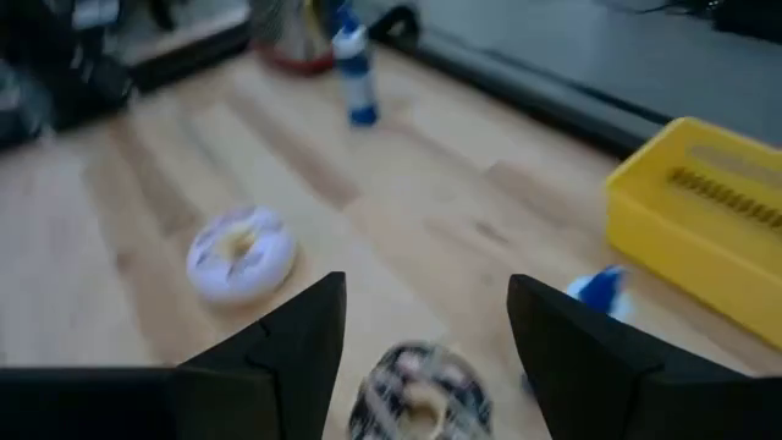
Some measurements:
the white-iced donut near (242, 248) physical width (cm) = 7.9
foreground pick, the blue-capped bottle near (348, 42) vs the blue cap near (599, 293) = blue cap
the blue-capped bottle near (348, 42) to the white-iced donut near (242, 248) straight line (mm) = 217
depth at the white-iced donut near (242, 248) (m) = 0.301
